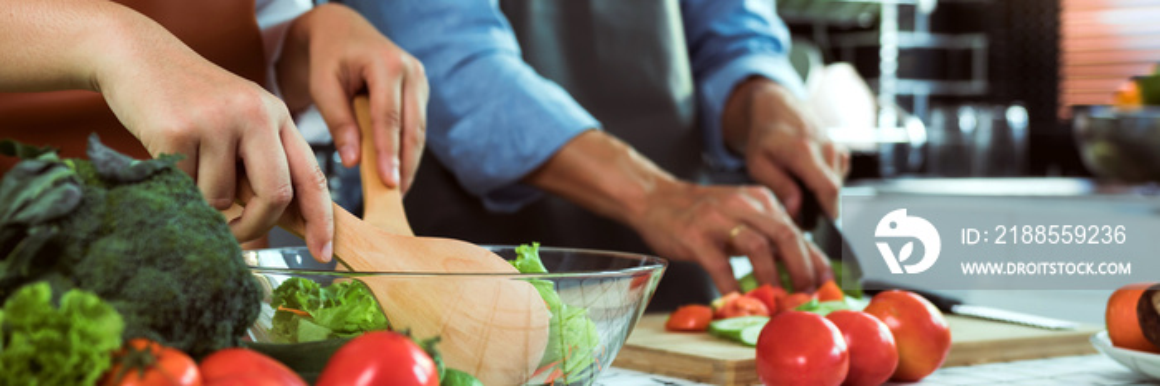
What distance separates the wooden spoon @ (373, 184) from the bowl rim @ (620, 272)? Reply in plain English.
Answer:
The distance of the wooden spoon @ (373, 184) from the bowl rim @ (620, 272) is about 32.7 cm.
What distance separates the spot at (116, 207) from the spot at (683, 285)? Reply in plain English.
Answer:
The distance of the spot at (116, 207) from the spot at (683, 285) is about 102.2 cm.
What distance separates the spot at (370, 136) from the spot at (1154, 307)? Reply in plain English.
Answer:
The distance of the spot at (370, 136) from the spot at (1154, 307) is about 53.4 cm.
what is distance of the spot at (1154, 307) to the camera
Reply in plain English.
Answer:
By my estimate, the spot at (1154, 307) is 110.2 cm from the camera.
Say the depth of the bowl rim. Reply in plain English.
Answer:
Seen from the camera, the bowl rim lies at a depth of 90.5 cm.
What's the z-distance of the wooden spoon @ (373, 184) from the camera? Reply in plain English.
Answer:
From where the picture was taken, the wooden spoon @ (373, 184) is about 118.5 cm away.
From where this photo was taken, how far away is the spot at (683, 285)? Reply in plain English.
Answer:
From the viewpoint of this photo, the spot at (683, 285) is 173.0 cm away.
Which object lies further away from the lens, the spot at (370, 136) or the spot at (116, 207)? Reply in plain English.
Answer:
Of the spot at (370, 136) and the spot at (116, 207), the more distant from the viewpoint is the spot at (370, 136).
